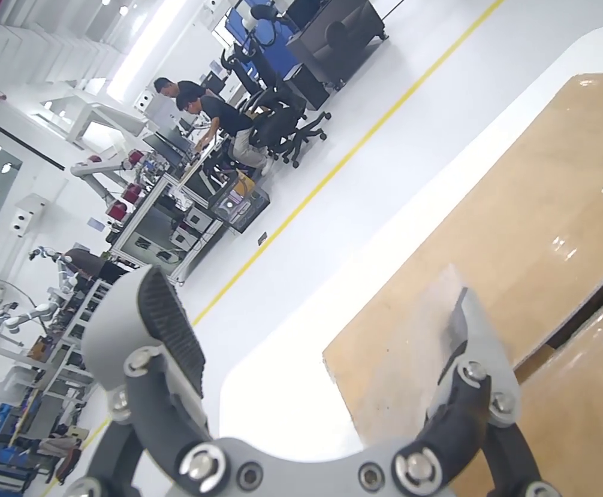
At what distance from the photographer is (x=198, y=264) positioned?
142.05 inches

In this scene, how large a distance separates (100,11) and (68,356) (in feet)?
19.05

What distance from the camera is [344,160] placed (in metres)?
2.32

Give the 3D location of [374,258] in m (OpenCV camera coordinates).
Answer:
(0.132, 0.018, 0.513)

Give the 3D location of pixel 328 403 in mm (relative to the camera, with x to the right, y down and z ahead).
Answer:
(41, 235, 410)

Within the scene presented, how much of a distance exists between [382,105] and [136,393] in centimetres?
269.5

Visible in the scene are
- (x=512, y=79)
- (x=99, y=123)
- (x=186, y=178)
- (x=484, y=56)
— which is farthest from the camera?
(x=99, y=123)

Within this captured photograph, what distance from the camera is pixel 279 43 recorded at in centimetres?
372.3

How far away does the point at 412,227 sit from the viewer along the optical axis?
0.49 metres

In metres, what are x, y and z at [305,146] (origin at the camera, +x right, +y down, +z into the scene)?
(0.051, -1.096, 3.187)

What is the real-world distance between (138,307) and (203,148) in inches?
139.64

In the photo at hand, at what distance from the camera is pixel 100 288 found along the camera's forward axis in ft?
15.05

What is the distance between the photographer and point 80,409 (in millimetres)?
4050

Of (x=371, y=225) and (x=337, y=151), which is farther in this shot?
(x=337, y=151)

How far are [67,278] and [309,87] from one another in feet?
15.34

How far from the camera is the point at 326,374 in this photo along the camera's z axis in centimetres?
44.5

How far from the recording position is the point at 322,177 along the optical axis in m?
2.42

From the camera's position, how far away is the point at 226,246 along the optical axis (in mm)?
3205

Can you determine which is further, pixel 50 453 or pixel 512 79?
pixel 50 453

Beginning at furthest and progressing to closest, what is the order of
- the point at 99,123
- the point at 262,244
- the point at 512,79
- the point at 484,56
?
the point at 99,123 > the point at 262,244 > the point at 484,56 > the point at 512,79

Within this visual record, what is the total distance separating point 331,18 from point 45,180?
5239 mm

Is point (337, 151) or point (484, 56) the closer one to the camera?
point (484, 56)

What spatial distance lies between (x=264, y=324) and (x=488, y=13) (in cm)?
267.7
